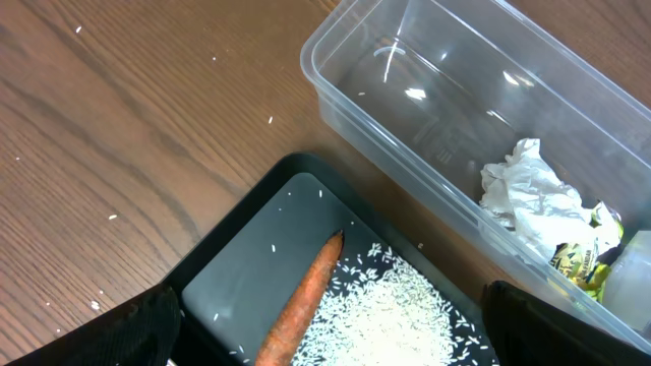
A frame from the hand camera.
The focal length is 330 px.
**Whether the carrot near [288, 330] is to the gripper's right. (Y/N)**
N

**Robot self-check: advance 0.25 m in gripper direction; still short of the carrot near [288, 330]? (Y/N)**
N

